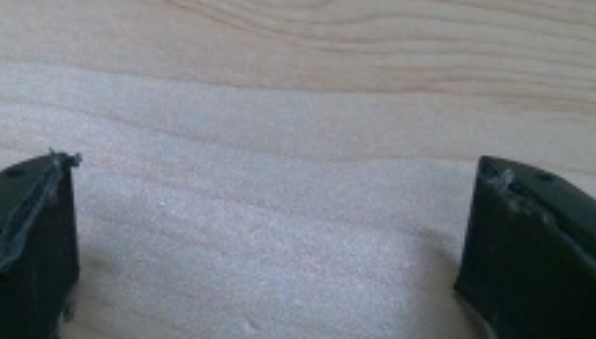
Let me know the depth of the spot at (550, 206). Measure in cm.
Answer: 7.8
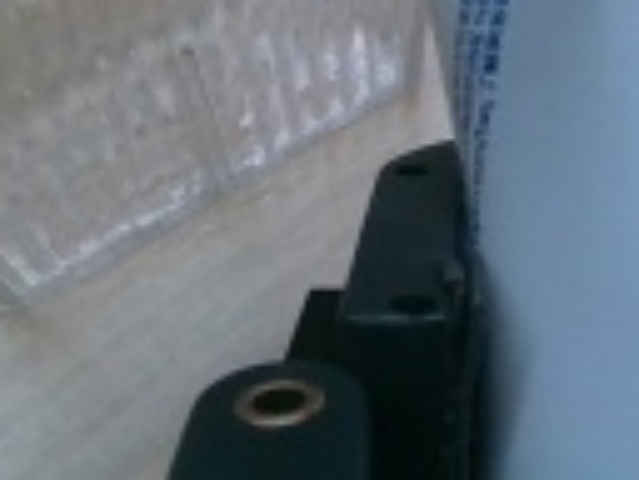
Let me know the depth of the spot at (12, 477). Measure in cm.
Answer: 20.3
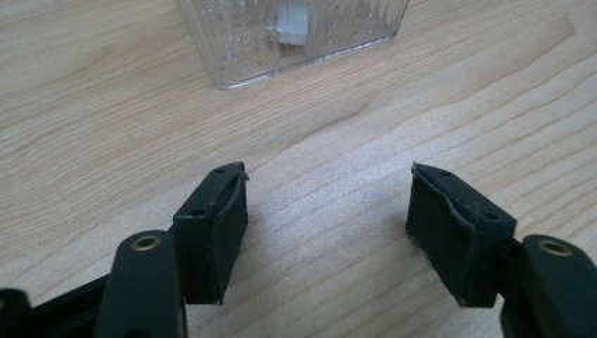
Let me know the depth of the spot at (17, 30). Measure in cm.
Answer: 15.9
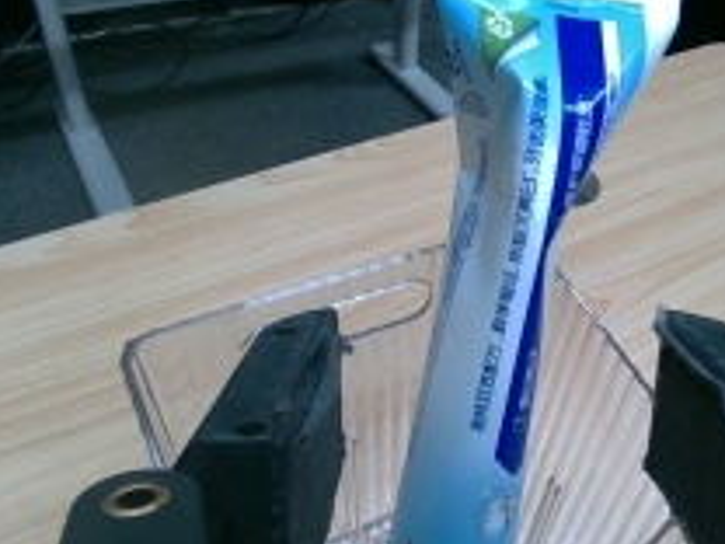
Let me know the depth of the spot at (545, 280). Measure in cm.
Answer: 16.8
